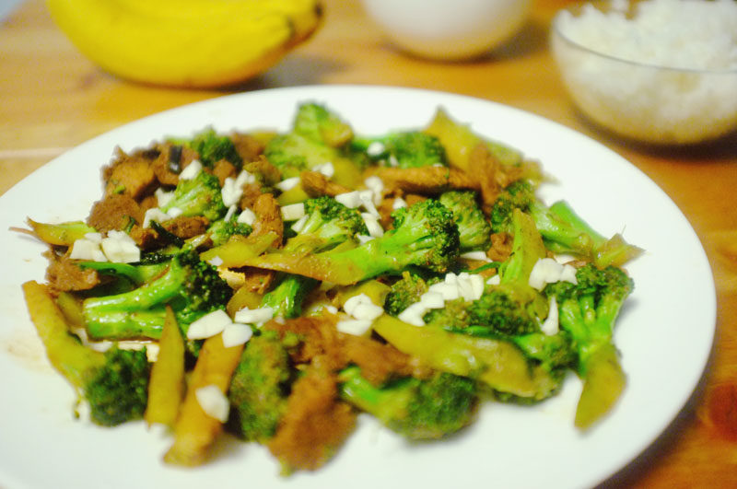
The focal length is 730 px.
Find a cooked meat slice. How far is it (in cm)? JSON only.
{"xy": [312, 422], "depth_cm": 21.8}
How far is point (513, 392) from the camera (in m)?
0.228
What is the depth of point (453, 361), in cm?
23.2
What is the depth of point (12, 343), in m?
0.247
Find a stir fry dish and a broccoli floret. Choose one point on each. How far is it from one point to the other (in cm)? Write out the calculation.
Stir fry dish: pixel (329, 290), depth: about 27.7 cm
Broccoli floret: pixel (382, 252), depth: about 27.5 cm
Difference in the image plane: about 2.5 cm
Depth difference = 27.7 - 27.5 = 0.2 cm
Straight-line distance = sqrt(difference in the image plane^2 + depth difference^2) = sqrt(2.5^2 + 0.2^2) = 2.5 cm
